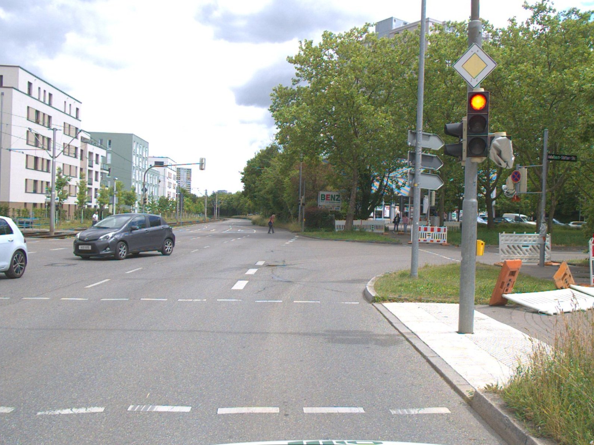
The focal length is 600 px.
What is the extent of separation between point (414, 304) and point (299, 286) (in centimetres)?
327

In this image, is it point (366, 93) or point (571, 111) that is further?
point (366, 93)

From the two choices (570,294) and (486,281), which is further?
(486,281)

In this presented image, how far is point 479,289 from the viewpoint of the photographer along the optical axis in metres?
12.2

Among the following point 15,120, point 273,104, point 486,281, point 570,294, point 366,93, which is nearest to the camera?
point 570,294

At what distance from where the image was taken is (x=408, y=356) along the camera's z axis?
269 inches

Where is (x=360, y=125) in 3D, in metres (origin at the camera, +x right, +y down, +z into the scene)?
(4.43, -6.41, 41.63)

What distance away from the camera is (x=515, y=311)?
10191mm

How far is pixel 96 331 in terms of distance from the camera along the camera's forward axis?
8.15m

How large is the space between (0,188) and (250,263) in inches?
2423

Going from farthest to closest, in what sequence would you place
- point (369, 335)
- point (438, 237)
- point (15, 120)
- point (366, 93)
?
point (15, 120), point (366, 93), point (438, 237), point (369, 335)

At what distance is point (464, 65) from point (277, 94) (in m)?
36.4

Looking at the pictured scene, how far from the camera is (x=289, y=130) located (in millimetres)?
42370

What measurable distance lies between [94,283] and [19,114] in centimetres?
6692

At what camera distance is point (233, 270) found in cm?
1631

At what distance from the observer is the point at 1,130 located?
230 ft

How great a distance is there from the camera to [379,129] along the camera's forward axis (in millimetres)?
42019

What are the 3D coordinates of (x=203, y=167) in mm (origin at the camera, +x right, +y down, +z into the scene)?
(-8224, -4629, 52894)

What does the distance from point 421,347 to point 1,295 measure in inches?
324

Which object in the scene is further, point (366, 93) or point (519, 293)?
point (366, 93)

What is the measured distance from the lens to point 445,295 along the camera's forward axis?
36.8 feet

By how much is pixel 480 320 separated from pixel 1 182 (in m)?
72.1

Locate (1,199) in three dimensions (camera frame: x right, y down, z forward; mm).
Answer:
(-34503, -2528, 70364)
